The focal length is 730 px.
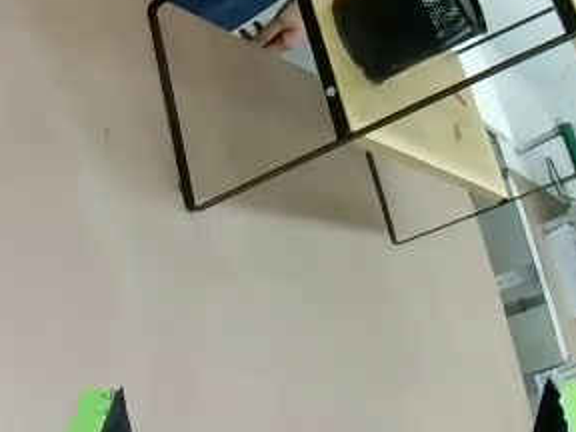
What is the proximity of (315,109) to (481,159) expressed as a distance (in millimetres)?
212

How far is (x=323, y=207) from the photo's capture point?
796 millimetres

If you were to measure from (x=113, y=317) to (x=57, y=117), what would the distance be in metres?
0.15

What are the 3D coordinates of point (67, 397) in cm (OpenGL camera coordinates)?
(-13.6, -11.3, -42.9)

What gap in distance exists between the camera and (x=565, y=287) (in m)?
2.15

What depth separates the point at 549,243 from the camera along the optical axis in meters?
2.19

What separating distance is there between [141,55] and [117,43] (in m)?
0.03

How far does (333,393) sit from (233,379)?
148 mm

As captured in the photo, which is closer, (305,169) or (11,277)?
(11,277)

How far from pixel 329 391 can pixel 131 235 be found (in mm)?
264

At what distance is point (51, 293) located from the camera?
1.472 ft

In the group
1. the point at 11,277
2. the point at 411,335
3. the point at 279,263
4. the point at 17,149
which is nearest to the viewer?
the point at 11,277

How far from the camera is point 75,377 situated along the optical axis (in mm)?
439

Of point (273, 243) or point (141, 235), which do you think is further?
point (273, 243)

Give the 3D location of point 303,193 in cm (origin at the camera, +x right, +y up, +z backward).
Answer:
(1.6, 2.4, -77.4)

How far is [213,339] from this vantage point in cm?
56.7

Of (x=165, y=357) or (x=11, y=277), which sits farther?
(x=165, y=357)

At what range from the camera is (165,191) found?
0.58 meters

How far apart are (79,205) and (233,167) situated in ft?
0.68

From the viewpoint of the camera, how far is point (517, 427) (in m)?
1.10

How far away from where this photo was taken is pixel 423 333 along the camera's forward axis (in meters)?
0.90

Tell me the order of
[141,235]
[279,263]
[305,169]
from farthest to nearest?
[305,169]
[279,263]
[141,235]

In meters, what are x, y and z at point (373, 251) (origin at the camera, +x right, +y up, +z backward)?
(0.102, -0.042, -0.867)
